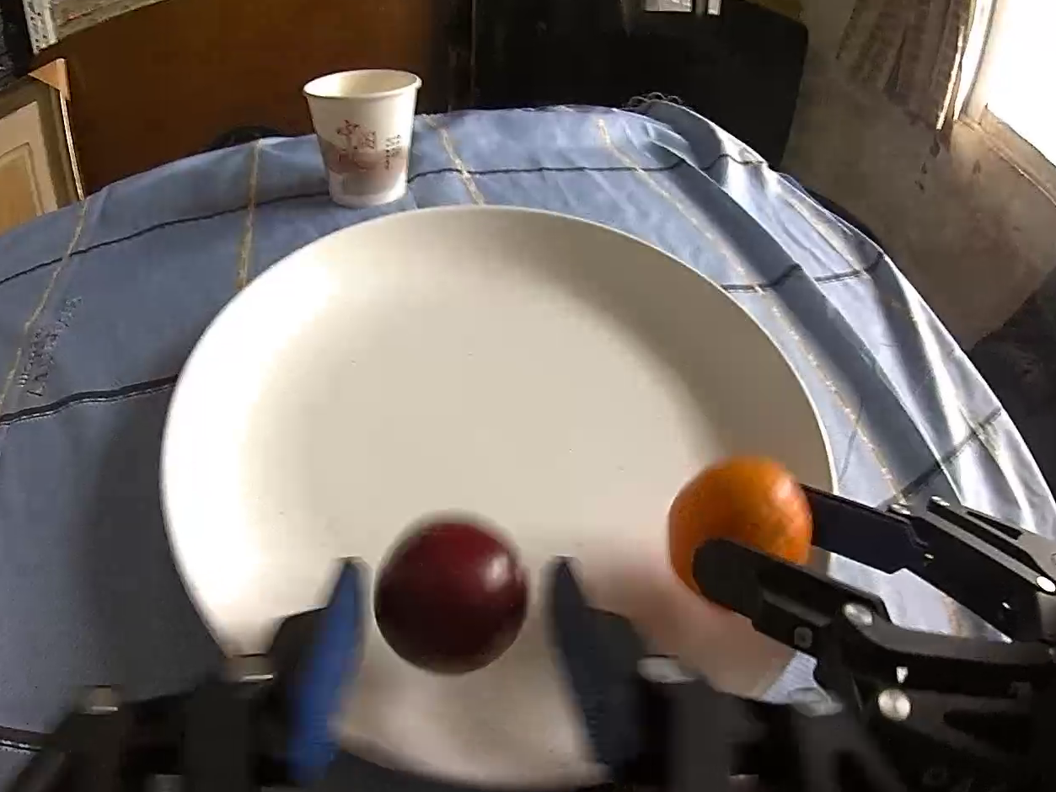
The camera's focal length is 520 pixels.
- camera to the orange distance pls
A) 29.5 centimetres B) 140.9 centimetres C) 13.5 centimetres D) 64.4 centimetres
- C)
- How far should the jaws open to grab the dark red plum?
A) 3.6 centimetres B) 6.3 centimetres
- A)
- Tell me the distance from the viewpoint to the white plate.
A) 107.3 centimetres B) 23.4 centimetres C) 10.9 centimetres D) 50.1 centimetres
- B)
- Range to the paper cup?
A) 14.5 centimetres B) 27.6 centimetres C) 52.4 centimetres D) 7.7 centimetres
- B)
